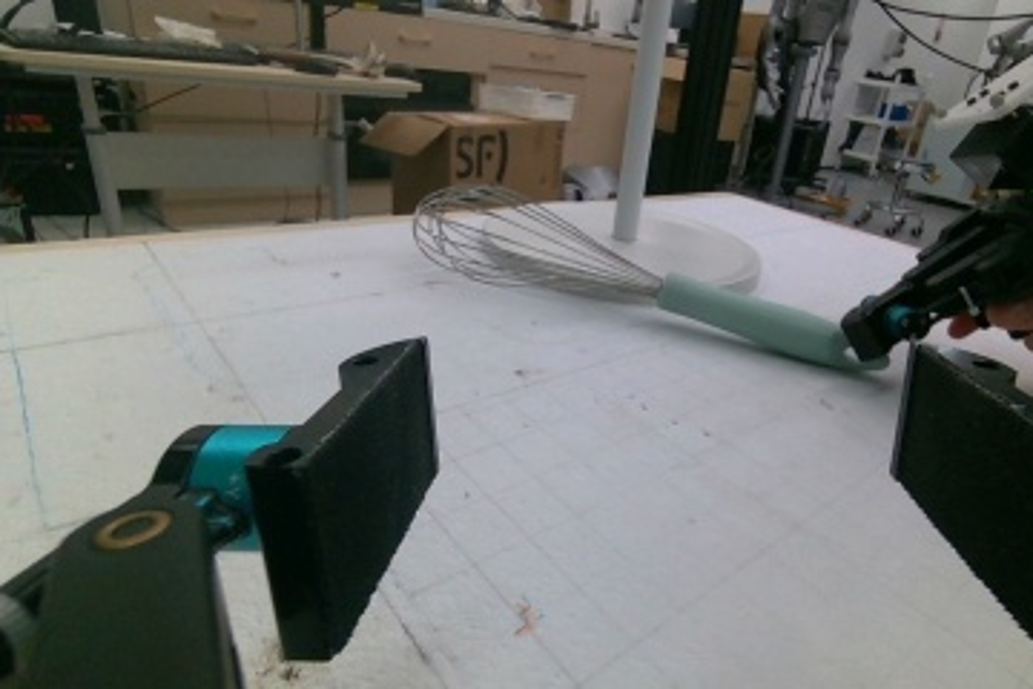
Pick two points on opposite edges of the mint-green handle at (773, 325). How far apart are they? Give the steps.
True span ~ 12.8 cm
Opposite edges: (660, 288), (889, 364)
Apparent span = sqrt((889 - 660)**2 + (364 - 288)**2) = 241 px
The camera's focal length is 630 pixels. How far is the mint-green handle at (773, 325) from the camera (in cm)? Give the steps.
Distance from the camera = focal length * true span / apparent span = 630 * 12.8 / 241 = 33.5 cm
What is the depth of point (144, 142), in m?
1.591
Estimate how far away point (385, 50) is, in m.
2.346
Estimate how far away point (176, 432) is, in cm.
21.8
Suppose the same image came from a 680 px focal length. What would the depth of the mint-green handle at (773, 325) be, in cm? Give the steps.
Distance from the camera = focal length * true span / apparent span = 680 * 12.8 / 241 = 36.1 cm
